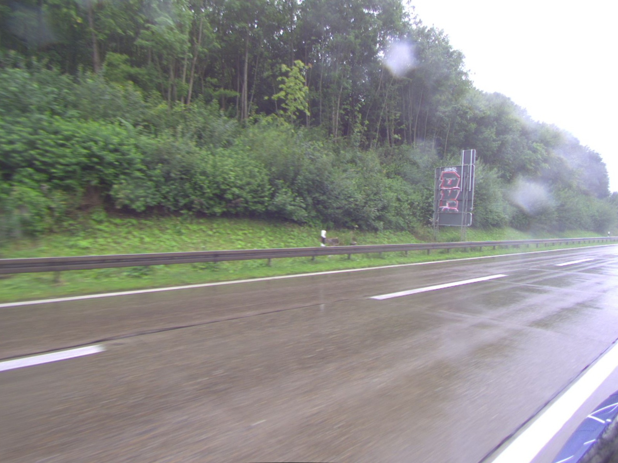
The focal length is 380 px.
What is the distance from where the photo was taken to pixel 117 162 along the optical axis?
13787 millimetres

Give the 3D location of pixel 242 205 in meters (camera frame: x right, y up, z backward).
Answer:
(-3.00, 1.12, -17.06)

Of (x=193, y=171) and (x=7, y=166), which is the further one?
(x=193, y=171)

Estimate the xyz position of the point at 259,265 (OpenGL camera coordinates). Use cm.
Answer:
(-159, -104, -1222)

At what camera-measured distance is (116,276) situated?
933 cm

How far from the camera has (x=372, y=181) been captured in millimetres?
23270

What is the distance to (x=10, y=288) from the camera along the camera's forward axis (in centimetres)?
778

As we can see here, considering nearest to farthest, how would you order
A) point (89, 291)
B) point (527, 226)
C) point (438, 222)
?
1. point (89, 291)
2. point (438, 222)
3. point (527, 226)

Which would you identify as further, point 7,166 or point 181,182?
point 181,182

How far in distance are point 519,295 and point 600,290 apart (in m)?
2.61

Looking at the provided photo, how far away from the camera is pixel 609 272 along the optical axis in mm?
13776

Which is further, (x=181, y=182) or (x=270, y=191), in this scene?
(x=270, y=191)

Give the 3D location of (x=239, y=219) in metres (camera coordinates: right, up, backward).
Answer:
(-3.14, 0.51, -17.18)

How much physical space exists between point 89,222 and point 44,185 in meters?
1.76

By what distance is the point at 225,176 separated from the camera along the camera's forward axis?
1604 centimetres

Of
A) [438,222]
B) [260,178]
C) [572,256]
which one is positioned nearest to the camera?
[260,178]

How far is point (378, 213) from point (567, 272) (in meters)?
9.47

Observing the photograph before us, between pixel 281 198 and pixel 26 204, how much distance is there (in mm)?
9282

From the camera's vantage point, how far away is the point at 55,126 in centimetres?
1294

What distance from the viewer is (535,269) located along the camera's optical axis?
1451 centimetres

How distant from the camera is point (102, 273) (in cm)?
917

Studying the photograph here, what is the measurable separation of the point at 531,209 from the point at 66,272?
41.1 m

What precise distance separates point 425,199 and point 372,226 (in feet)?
21.9
